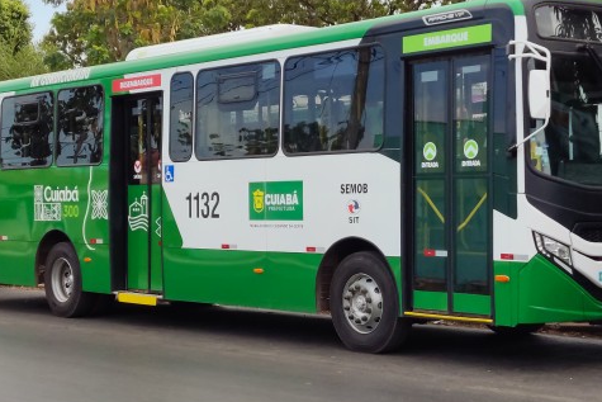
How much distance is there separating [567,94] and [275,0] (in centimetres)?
2949

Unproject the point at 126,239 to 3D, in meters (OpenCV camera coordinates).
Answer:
(-2.21, 0.48, 15.24)

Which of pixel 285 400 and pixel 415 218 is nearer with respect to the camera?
pixel 285 400

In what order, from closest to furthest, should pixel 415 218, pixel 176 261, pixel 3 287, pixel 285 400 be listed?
pixel 285 400, pixel 415 218, pixel 176 261, pixel 3 287

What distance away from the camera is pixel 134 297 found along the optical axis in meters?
14.8

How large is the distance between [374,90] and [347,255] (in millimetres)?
1722

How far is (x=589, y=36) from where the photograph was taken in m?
10.8

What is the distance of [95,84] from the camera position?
15.7 m

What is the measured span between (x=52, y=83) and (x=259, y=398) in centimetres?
849

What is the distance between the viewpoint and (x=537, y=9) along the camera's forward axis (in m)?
10.5

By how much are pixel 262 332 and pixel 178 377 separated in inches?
147

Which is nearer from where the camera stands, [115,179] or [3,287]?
[115,179]

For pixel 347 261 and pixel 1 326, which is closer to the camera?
pixel 347 261

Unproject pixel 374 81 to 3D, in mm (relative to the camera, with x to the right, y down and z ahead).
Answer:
(719, -1165, 11721)

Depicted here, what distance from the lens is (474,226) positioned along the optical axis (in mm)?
10786

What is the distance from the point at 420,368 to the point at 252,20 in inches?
1155

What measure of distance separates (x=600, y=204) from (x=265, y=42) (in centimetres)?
431

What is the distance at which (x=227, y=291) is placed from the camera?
1350 centimetres

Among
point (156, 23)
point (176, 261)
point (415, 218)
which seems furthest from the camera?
point (156, 23)

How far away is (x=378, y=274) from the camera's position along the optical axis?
1159 cm

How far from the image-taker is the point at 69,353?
482 inches

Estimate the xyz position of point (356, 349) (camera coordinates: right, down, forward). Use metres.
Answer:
(0.55, 1.47, 11.90)

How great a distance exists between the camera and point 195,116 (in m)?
14.0
